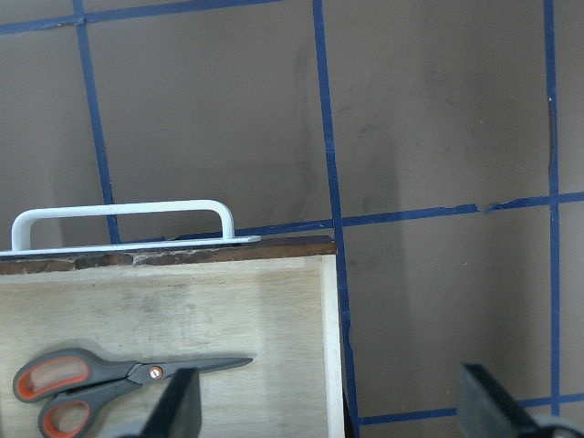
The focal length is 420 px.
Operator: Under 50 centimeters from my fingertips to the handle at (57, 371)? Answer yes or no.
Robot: yes
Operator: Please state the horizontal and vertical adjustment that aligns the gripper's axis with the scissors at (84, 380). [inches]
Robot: Aligning the claw with the scissors at (84, 380) in the gripper frame takes 7.6 inches left and 3.9 inches down.
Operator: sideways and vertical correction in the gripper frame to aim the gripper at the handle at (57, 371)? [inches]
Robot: The in-plane displacement from the gripper axis to the handle at (57, 371) amounts to 8.6 inches left and 3.7 inches down.
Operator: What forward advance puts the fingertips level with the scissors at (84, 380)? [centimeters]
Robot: That'd be 19.4 centimeters.
